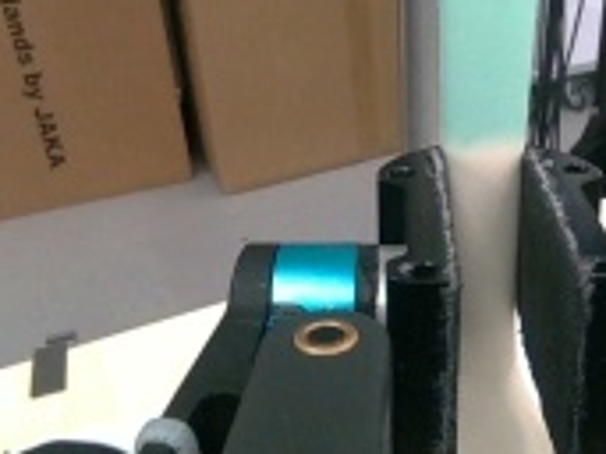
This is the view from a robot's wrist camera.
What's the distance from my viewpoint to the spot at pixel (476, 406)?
The spot at pixel (476, 406) sits about 104 mm away.
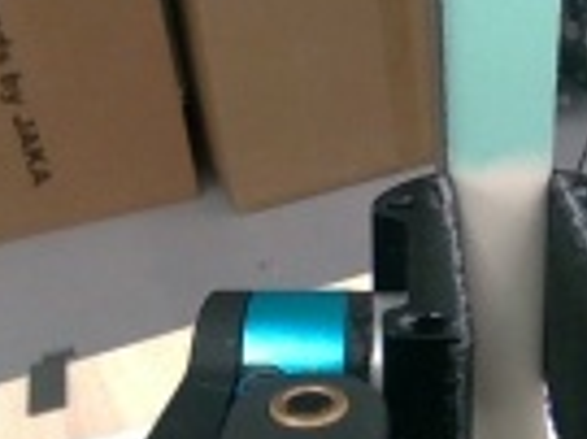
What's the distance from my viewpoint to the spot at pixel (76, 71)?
The spot at pixel (76, 71) sits about 1856 mm away.
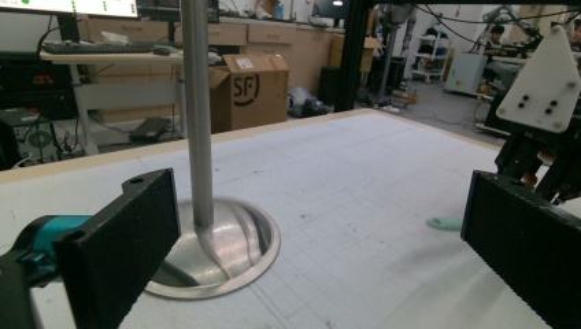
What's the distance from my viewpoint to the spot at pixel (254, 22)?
The spot at pixel (254, 22) sits about 2899 mm away.
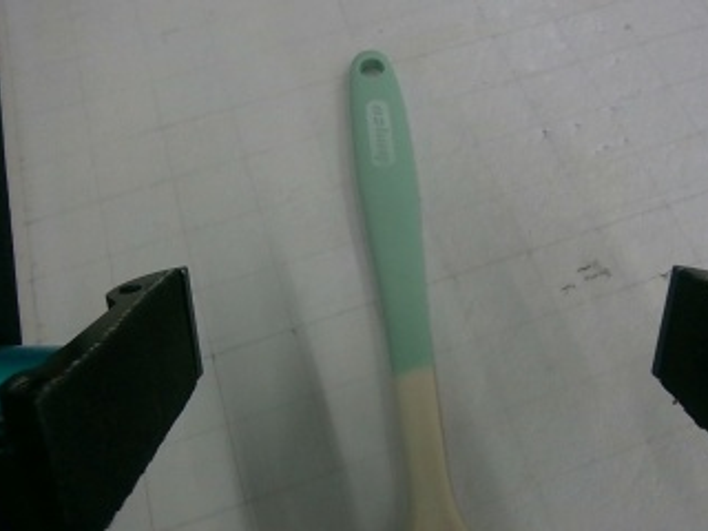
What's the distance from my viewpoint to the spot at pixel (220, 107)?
The spot at pixel (220, 107) sits about 165 mm away.
